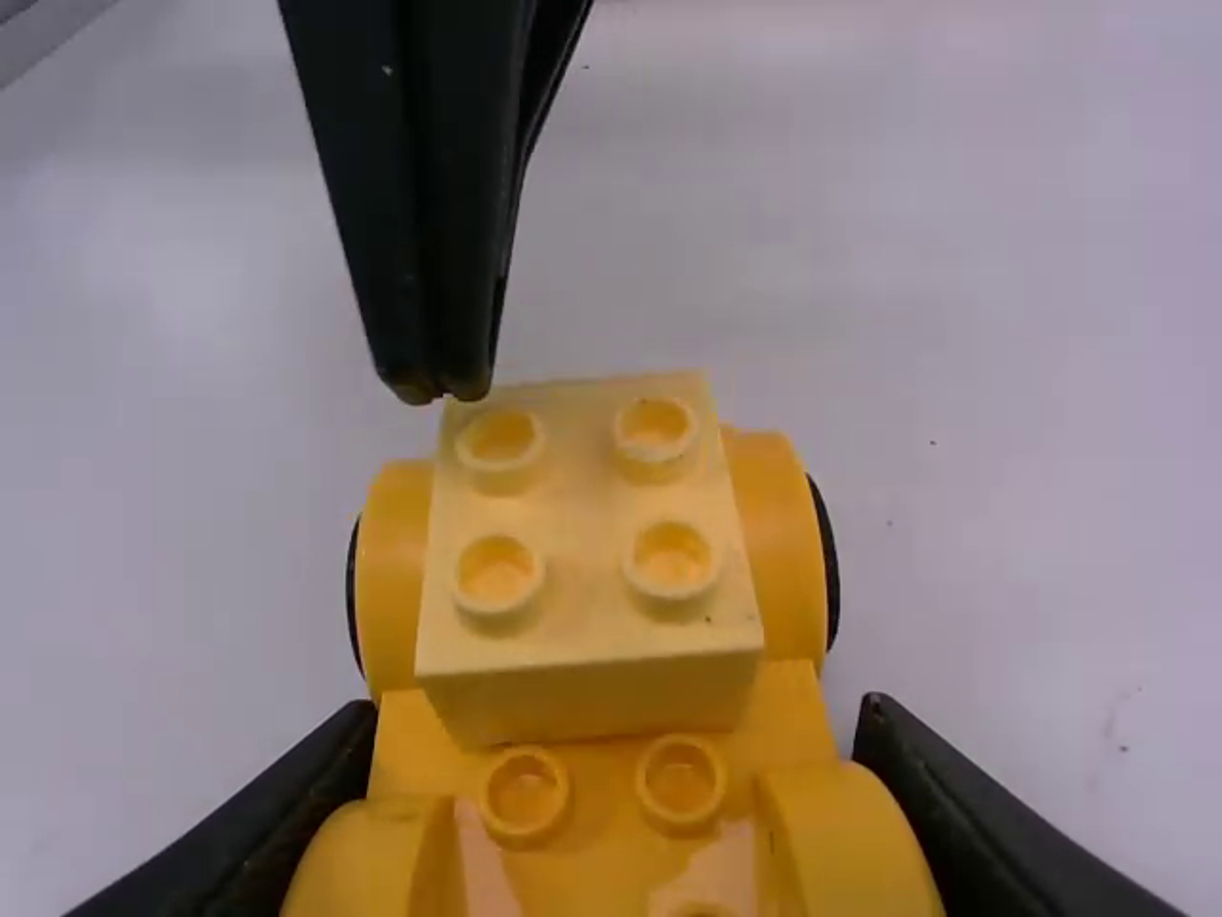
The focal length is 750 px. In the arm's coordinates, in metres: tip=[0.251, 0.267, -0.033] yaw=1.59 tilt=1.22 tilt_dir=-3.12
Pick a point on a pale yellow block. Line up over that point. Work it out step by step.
Pale yellow block: at (587, 660)
Going straight down, the gripper lands at: (618, 741)
Gap right in the picture ≈ -0.002 m
Gap up in the picture ≈ -0.004 m
Picture right, in the arm's axes = (cos(yaw), sin(yaw)) = (cos(1.59), sin(1.59)) = (-0.019, 1.000)
Picture up, in the arm's axes = (-sin(yaw), cos(yaw)) = (-1.000, -0.019)
Move = gap right · picture right + gap up · picture up = -0.002 · (-0.019, 1.000) + (-0.004) · (-1.000, -0.019) = (0.004, -0.002) m
Goal = tip + move = (0.251, 0.267) + (0.004, -0.002) = (0.255, 0.265) m
Length of the move = √(0.004² + (-0.002)²) = 0.004 m
Lined up before the move (within 0.02 m)? 0.004 < 0.02, so yes
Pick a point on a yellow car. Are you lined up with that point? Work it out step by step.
Yellow car: at (774, 709)
Going straight down, the gripper lands at: (618, 741)
Gap right in the picture ≈ 0.018 m
Gap up in the picture ≈ -0.001 m
Picture right, in the arm's axes = (cos(yaw), sin(yaw)) = (cos(1.59), sin(1.59)) = (-0.019, 1.000)
Picture up, in the arm's axes = (-sin(yaw), cos(yaw)) = (-1.000, -0.019)
Move = gap right · picture right + gap up · picture up = 0.018 · (-0.019, 1.000) + (-0.001) · (-1.000, -0.019) = (0.001, 0.018) m
Goal = tip + move = (0.251, 0.267) + (0.001, 0.018) = (0.252, 0.285) m
Length of the move = √(0.001² + 0.018²) = 0.018 m
Lined up (within 0.02 m)? 0.018 < 0.02, so yes
